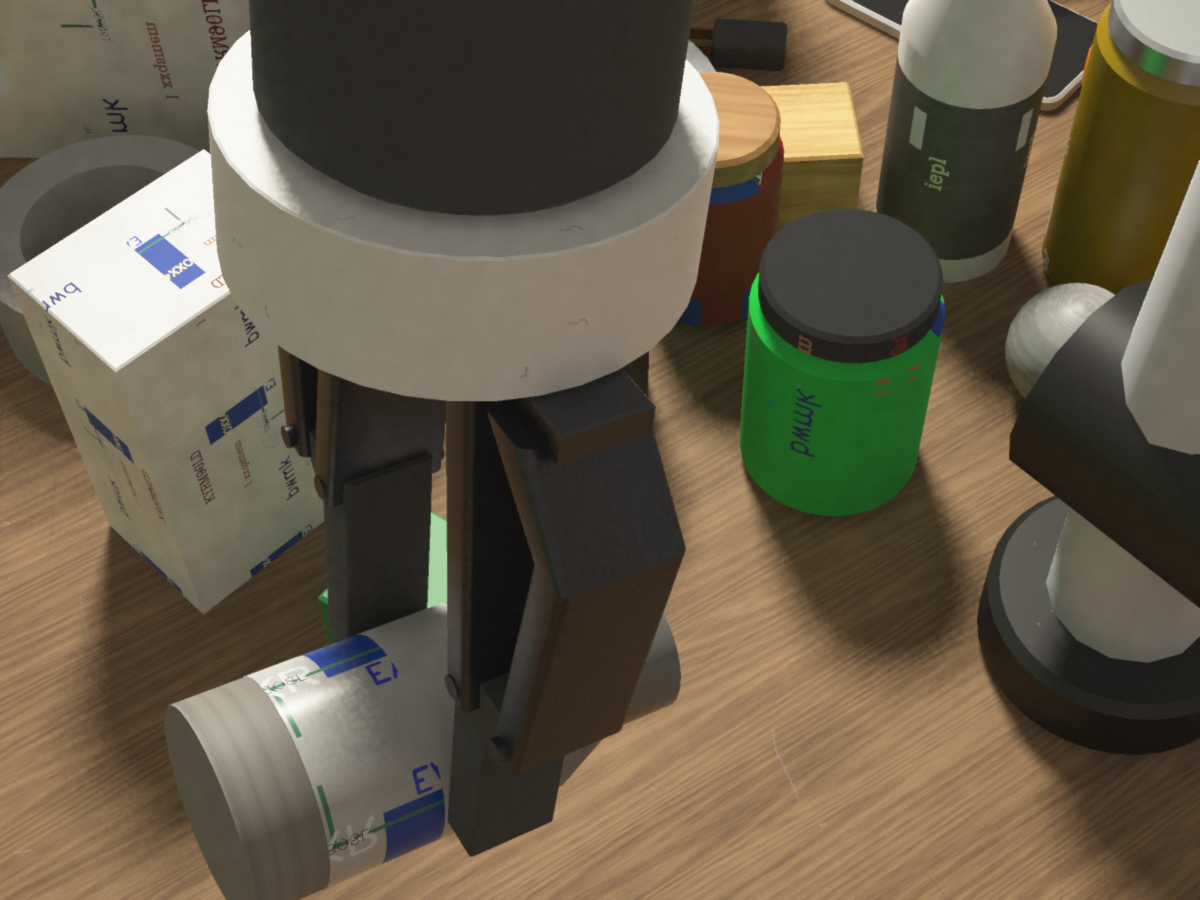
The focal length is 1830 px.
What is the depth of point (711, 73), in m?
0.770
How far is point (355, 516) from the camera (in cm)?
34.2
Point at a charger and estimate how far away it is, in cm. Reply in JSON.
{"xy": [744, 44], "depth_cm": 90.9}
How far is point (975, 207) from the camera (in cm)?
79.6
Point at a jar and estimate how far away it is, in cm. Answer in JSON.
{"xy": [840, 360], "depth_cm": 67.6}
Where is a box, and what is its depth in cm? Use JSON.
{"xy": [170, 389], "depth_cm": 63.8}
